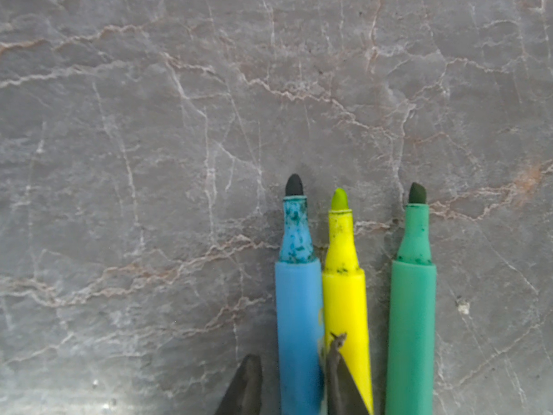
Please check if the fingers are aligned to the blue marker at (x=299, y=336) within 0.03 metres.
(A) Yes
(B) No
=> A
